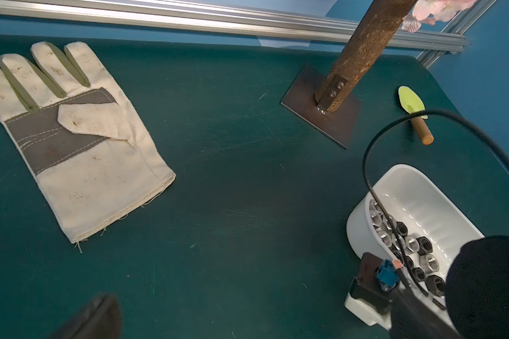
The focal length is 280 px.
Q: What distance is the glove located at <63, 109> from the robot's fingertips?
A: The distance from the fingertips to the glove located at <63, 109> is 0.340 m.
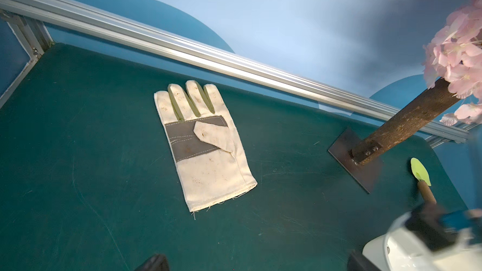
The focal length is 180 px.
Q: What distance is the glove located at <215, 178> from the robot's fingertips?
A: The distance from the fingertips to the glove located at <215, 178> is 0.233 m.
